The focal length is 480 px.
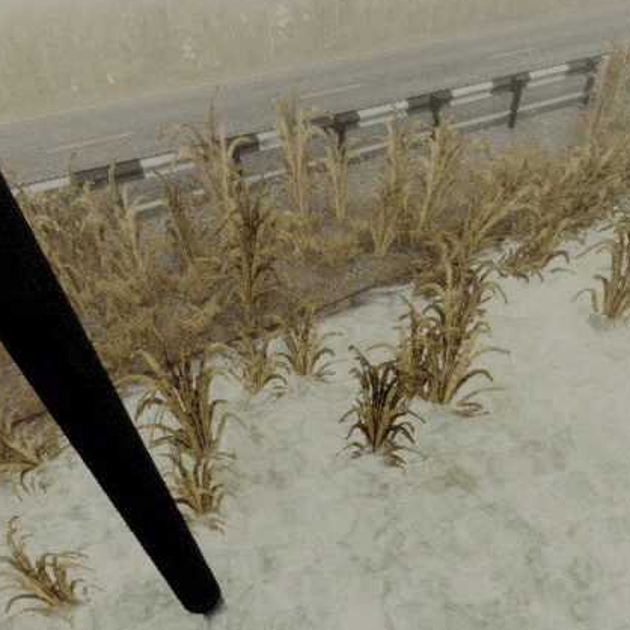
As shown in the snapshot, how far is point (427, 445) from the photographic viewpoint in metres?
5.05

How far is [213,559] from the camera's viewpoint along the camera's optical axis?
412 cm

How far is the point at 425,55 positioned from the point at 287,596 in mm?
15761

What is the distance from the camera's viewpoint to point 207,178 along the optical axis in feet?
21.9

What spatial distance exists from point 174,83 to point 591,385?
1499cm

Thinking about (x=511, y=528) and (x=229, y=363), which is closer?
(x=511, y=528)

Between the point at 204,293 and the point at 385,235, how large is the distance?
2.55 metres

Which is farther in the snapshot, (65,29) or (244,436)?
(65,29)

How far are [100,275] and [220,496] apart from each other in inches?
144

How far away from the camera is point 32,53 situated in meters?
14.9

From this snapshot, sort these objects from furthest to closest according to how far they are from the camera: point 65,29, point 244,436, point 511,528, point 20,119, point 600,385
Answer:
point 65,29
point 20,119
point 600,385
point 244,436
point 511,528

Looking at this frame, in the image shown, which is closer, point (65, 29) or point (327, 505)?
point (327, 505)

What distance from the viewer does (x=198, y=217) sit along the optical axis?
8241 mm

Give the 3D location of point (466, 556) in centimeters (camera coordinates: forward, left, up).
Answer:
(403, -135, -216)

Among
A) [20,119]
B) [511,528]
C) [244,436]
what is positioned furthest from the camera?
[20,119]

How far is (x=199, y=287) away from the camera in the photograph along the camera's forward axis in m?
6.01

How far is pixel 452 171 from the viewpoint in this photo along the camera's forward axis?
21.5 ft

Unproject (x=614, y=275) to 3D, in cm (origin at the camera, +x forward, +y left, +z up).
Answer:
(555, -342, 43)

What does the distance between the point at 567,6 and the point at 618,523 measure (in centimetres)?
2374

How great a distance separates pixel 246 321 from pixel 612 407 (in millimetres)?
4445

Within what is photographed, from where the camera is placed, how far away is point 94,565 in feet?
13.5

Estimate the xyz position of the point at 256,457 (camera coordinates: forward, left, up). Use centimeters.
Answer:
(502, 62, -154)

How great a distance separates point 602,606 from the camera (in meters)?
3.63
